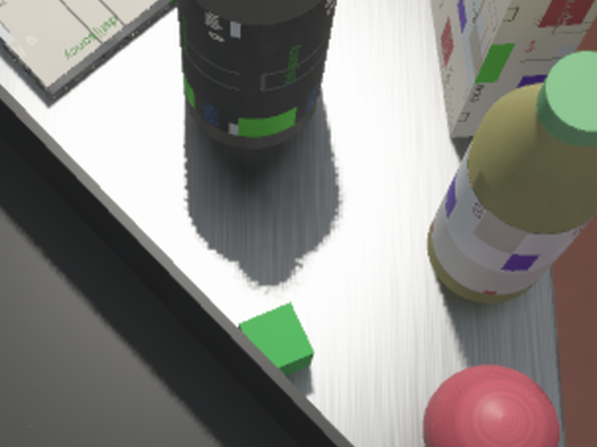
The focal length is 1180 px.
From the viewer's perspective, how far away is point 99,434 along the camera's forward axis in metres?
0.532

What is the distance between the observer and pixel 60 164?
19.96 inches

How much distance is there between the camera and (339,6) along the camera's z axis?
24.26 inches

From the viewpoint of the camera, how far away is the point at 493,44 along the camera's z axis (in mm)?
504

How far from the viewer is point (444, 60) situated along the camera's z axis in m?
0.595
